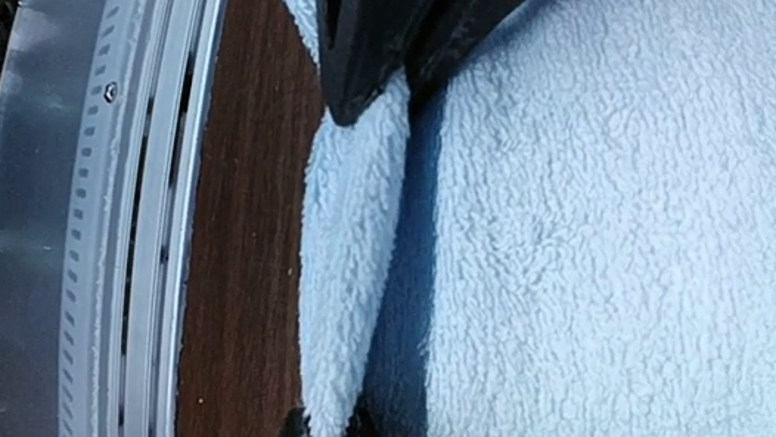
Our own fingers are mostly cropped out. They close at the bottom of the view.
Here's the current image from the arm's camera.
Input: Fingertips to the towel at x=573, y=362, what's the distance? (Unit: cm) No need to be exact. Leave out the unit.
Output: 5
